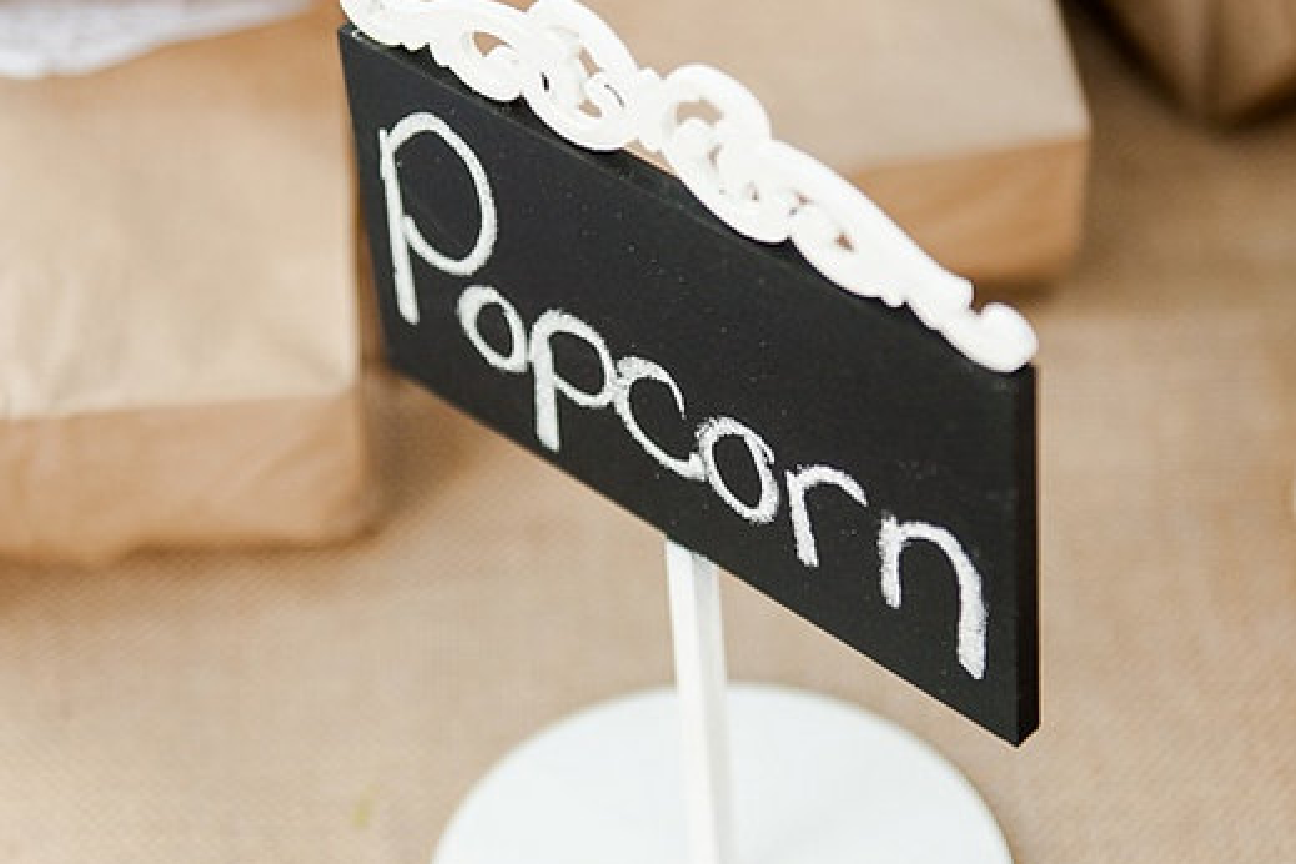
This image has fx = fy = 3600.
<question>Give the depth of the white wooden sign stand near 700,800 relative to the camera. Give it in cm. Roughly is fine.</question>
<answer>72 centimetres</answer>
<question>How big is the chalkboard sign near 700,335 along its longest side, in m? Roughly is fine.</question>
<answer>0.16 metres</answer>
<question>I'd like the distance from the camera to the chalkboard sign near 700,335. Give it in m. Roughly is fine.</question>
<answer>0.64 metres</answer>
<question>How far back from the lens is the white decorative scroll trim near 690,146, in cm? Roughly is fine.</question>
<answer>62 centimetres</answer>
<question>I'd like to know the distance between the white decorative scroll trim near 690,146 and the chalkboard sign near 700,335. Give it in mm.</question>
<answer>39 millimetres</answer>
